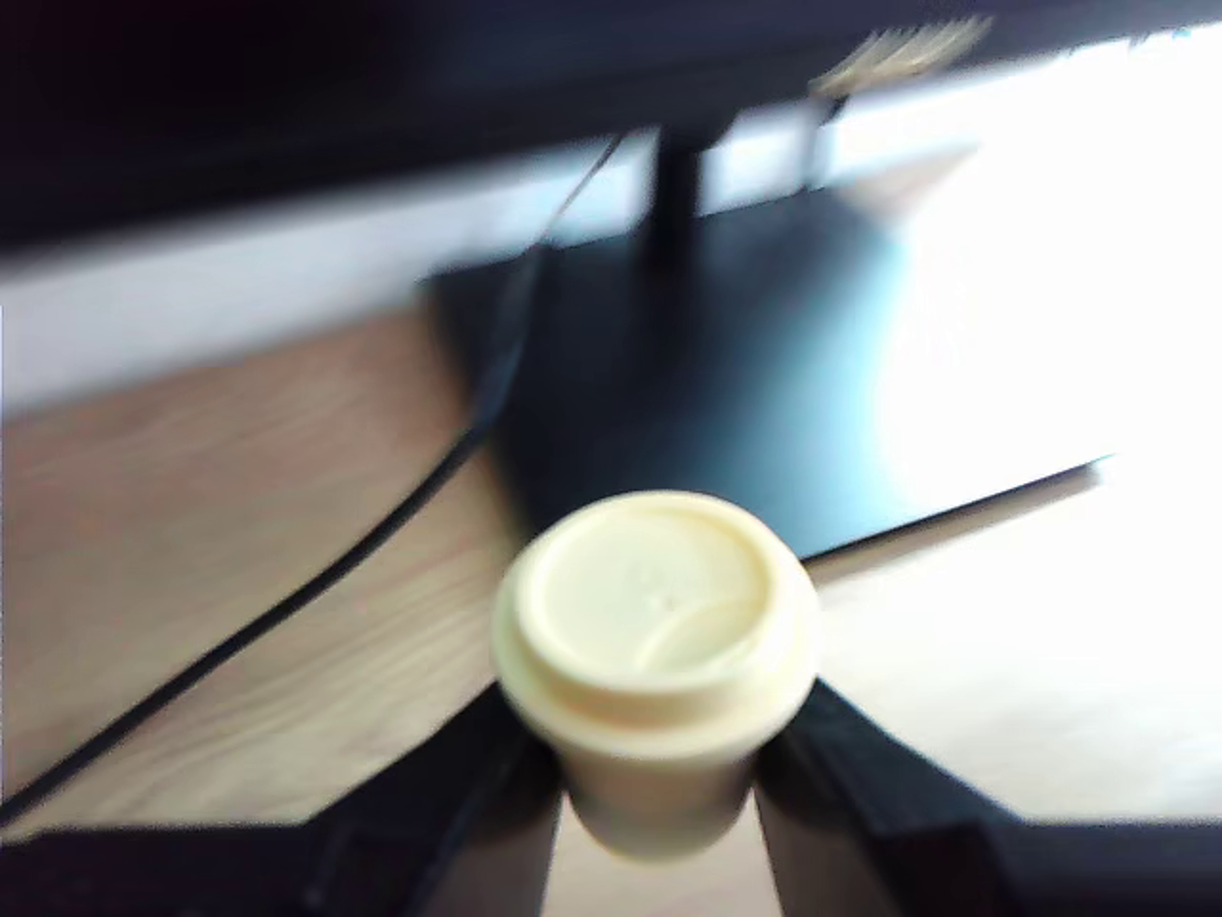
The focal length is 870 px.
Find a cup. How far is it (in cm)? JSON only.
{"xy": [655, 644], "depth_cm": 8.6}
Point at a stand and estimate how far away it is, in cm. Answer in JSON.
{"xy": [749, 354], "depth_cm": 29.2}
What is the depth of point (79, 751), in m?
0.201
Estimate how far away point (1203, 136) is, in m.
0.419
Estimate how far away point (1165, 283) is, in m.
0.331
